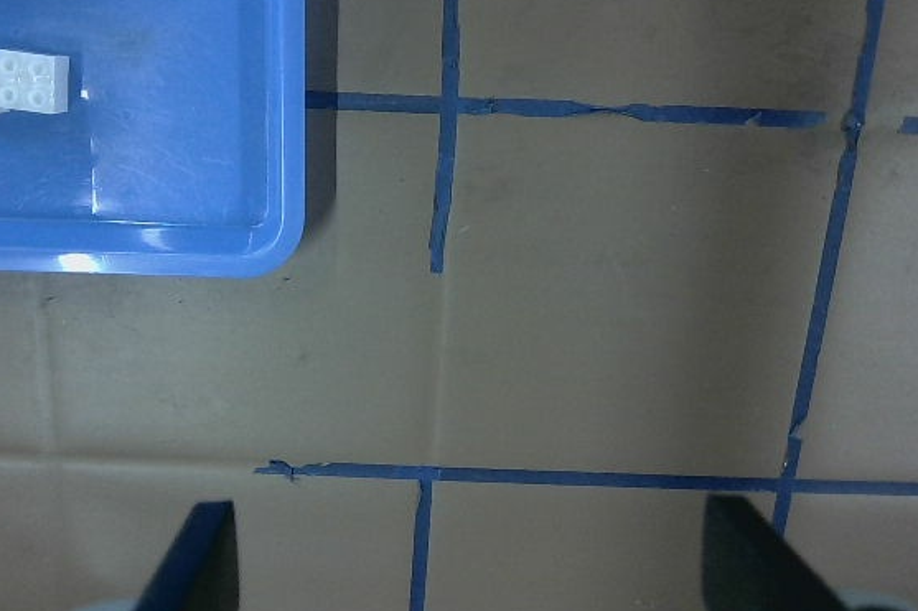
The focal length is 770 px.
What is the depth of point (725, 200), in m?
0.457
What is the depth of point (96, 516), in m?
0.509
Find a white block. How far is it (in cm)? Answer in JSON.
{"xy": [30, 81], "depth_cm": 41.9}
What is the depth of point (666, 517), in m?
0.510
